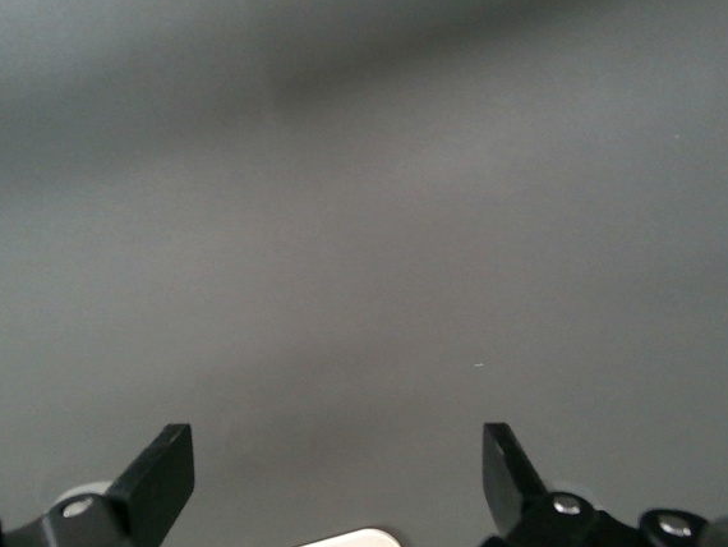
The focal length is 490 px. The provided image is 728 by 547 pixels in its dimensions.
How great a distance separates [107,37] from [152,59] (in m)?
0.05

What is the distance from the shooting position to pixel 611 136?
0.46 metres

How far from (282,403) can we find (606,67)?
0.45 m

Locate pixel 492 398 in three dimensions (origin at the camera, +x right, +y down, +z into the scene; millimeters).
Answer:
(128, 125, 494)

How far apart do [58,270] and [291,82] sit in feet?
0.99

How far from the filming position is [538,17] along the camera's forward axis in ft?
1.46

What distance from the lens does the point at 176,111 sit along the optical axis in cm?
46.8

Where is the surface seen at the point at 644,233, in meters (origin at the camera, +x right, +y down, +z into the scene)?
(0.268, -0.038, 0.467)

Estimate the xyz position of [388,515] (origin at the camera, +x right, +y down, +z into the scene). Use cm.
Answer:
(2.6, 25.2, 51.6)

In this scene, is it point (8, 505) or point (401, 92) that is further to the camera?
point (8, 505)

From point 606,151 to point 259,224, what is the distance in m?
0.34

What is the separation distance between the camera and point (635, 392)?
1.601 ft

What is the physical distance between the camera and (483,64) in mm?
451

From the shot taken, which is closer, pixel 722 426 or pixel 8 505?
pixel 722 426

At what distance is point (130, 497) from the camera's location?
0.11 m

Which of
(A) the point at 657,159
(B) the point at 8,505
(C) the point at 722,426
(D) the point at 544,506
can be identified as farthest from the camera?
(B) the point at 8,505

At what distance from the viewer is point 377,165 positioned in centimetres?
46.8

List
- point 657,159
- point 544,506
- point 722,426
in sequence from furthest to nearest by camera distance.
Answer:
point 722,426
point 657,159
point 544,506

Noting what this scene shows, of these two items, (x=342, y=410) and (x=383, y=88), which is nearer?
(x=383, y=88)

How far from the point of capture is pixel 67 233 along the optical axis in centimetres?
48.9

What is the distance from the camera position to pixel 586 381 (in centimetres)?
48.8

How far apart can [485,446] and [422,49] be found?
1.340 feet

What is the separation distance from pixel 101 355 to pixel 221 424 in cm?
14.2
